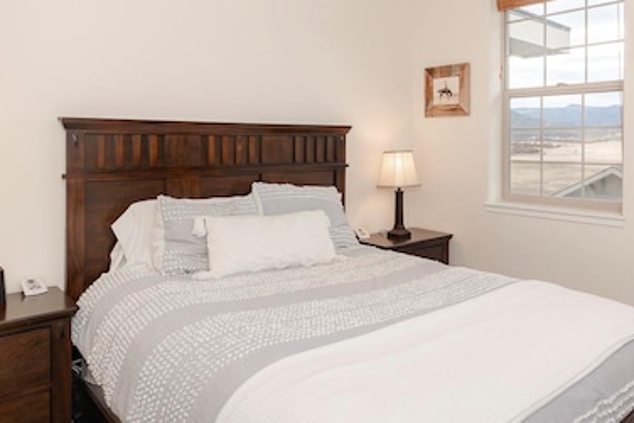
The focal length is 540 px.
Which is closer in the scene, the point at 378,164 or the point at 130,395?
the point at 130,395

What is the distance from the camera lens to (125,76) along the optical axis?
9.67 feet

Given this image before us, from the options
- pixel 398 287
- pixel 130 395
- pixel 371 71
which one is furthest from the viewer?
pixel 371 71

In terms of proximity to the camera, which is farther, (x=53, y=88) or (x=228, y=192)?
(x=228, y=192)

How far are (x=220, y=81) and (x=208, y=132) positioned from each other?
1.11 feet

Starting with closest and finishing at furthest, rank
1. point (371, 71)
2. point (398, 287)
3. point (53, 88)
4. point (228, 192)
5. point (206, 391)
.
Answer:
point (206, 391)
point (398, 287)
point (53, 88)
point (228, 192)
point (371, 71)

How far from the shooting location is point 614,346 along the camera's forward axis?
1.68 m

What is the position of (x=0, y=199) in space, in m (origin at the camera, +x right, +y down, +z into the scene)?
(-1.42, -0.07, 2.68)

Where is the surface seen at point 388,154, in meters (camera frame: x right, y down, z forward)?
(0.52, -0.41, 3.83)

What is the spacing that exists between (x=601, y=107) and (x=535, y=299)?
1719mm

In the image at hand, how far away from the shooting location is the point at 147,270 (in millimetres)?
2700

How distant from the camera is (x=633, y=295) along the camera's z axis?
294cm

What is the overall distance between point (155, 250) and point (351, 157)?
1635 millimetres

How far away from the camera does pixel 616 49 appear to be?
9.87 ft

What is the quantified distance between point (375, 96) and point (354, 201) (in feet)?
2.61

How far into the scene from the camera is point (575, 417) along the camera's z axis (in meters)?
1.41

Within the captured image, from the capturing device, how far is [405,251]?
3584 millimetres

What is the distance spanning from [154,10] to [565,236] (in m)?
2.74

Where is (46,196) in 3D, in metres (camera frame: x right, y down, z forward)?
(-1.27, -0.08, 2.78)

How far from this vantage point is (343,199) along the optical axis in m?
3.79

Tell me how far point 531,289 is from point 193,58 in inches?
86.8

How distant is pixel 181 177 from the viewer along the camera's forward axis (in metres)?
3.07
